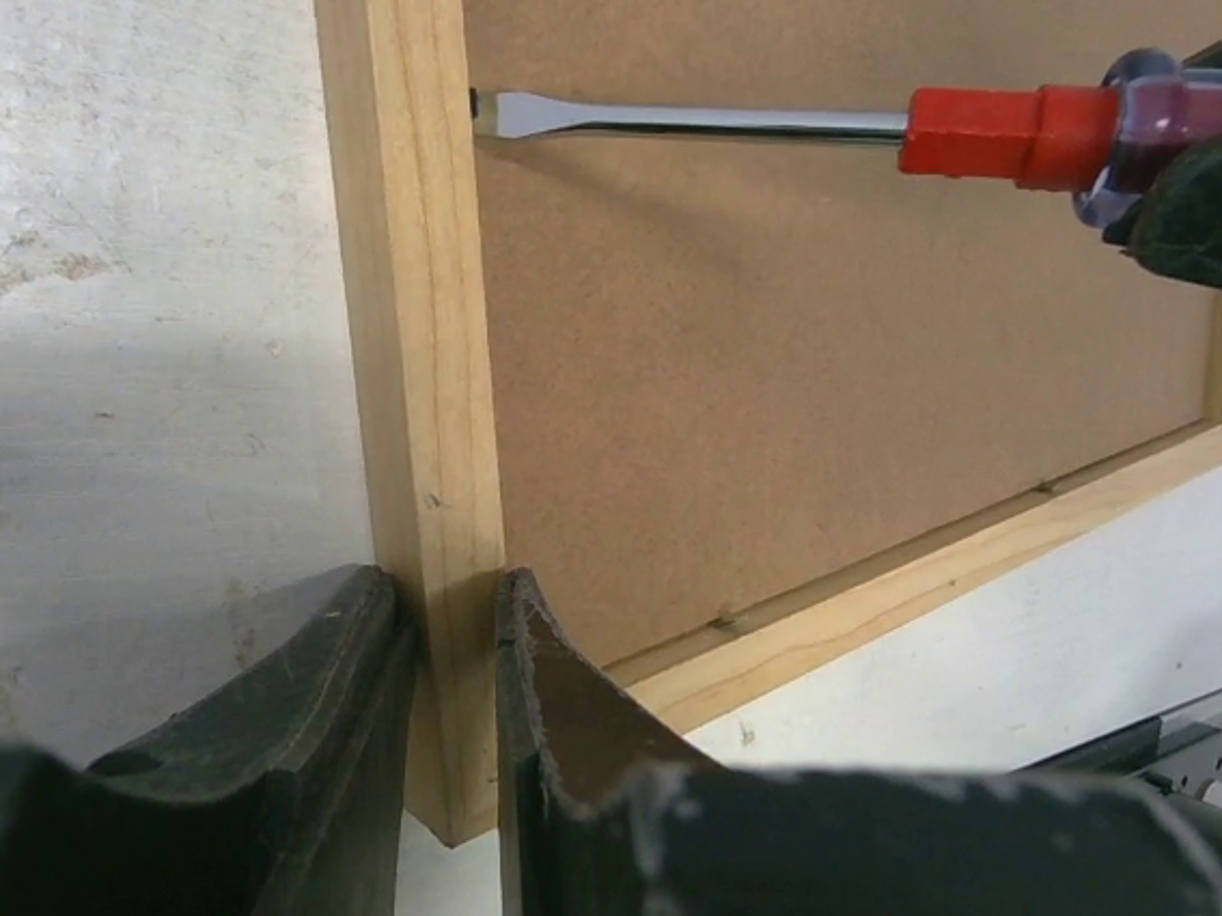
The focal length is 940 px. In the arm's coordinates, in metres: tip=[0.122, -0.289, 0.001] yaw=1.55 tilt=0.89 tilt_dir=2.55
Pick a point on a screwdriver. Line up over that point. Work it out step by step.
Screwdriver: pixel (1085, 141)
Where the gripper would land: (441, 583)
Error right in the image: about 0.047 m
Error up in the image: about 0.063 m
Image right, in the arm's axes = (cos(yaw), sin(yaw)) = (cos(1.55), sin(1.55)) = (0.021, 1.000)
Image up, in the arm's axes = (-sin(yaw), cos(yaw)) = (-1.000, 0.021)
Move = error right * image right + error up * image up = 0.047 * (0.021, 1.000) + 0.063 * (-1.000, 0.021) = (-0.062, 0.048) m
Goal = tip + move = (0.122, -0.289) + (-0.062, 0.048) = (0.060, -0.241) m
Distance to move = sqrt((-0.062)^2 + 0.048^2) = 0.078 m
Already lined up (within 0.02 m)? 0.078 >= 0.02, so no
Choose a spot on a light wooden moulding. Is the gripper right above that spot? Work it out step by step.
Light wooden moulding: pixel (449, 427)
Where the gripper would land: (441, 583)
Error right in the image: about -0.006 m
Error up in the image: about 0.026 m
Image right, in the arm's axes = (cos(yaw), sin(yaw)) = (cos(1.55), sin(1.55)) = (0.021, 1.000)
Image up, in the arm's axes = (-sin(yaw), cos(yaw)) = (-1.000, 0.021)
Move = error right * image right + error up * image up = -0.006 * (0.021, 1.000) + 0.026 * (-1.000, 0.021) = (-0.026, -0.005) m
Goal = tip + move = (0.122, -0.289) + (-0.026, -0.005) = (0.096, -0.294) m
Distance to move = sqrt((-0.026)^2 + (-0.005)^2) = 0.026 m
Lined up (within 0.02 m)? 0.026 >= 0.02, so no
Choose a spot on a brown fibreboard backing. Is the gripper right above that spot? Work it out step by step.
Brown fibreboard backing: pixel (824, 345)
Where the gripper would land: (441, 583)
Error right in the image: about 0.086 m
Error up in the image: about 0.037 m
Image right, in the arm's axes = (cos(yaw), sin(yaw)) = (cos(1.55), sin(1.55)) = (0.021, 1.000)
Image up, in the arm's axes = (-sin(yaw), cos(yaw)) = (-1.000, 0.021)
Move = error right * image right + error up * image up = 0.086 * (0.021, 1.000) + 0.037 * (-1.000, 0.021) = (-0.035, 0.087) m
Goal = tip + move = (0.122, -0.289) + (-0.035, 0.087) = (0.087, -0.202) m
Distance to move = sqrt((-0.035)^2 + 0.087^2) = 0.094 m
Lined up (within 0.02 m)? 0.094 >= 0.02, so no
